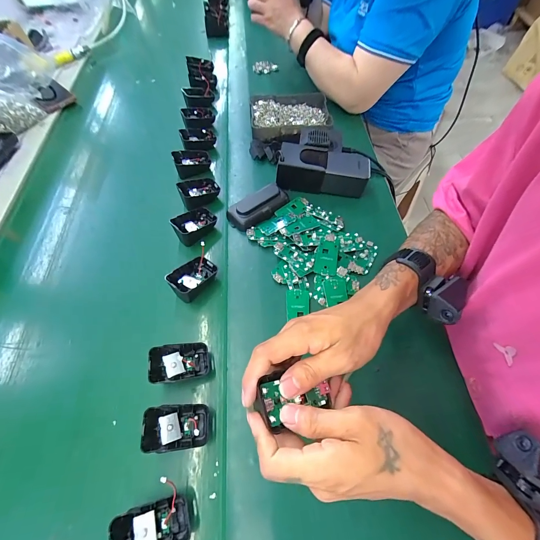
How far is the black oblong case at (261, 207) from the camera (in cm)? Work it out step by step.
Edges: (229, 222), (286, 192)
Actual size ~ 10.8 cm
Apparent size = sqrt((286 - 229)**2 + (222 - 192)**2) = 64 px
Focal length ~ 280 px
Depth = focal length * actual size / apparent size = 280 * 10.8 / 64 = 47.2 cm
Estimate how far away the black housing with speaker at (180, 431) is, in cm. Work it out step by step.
Edges: (142, 430), (211, 427)
Actual size ~ 7.9 cm
Apparent size = sqrt((211 - 142)**2 + (430 - 427)**2) = 69 px
Depth = focal length * actual size / apparent size = 280 * 7.9 / 69 = 32.1 cm
